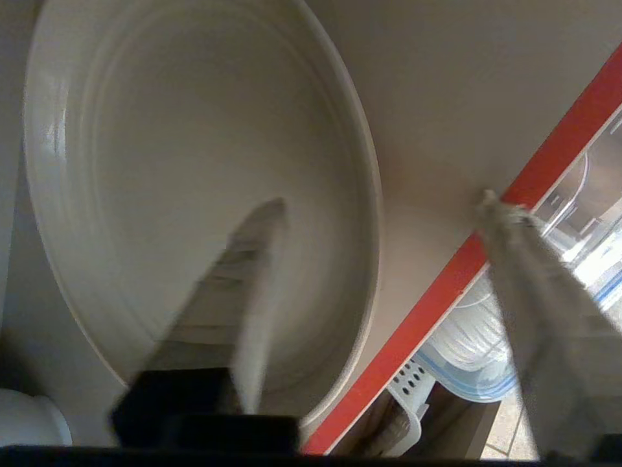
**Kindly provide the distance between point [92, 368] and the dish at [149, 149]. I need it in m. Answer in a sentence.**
A straight line from point [92, 368] to the dish at [149, 149] would be 0.198 m long.

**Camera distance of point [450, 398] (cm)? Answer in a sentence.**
From the lens, point [450, 398] is about 51.5 cm away.

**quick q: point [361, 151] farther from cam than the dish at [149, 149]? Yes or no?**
No.

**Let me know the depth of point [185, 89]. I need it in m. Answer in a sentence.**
Point [185, 89] lies at roughly 0.160 m from the camera.

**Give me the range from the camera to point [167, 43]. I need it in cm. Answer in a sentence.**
Point [167, 43] appears at a camera distance of 15.7 cm.

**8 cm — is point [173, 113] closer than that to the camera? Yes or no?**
No.

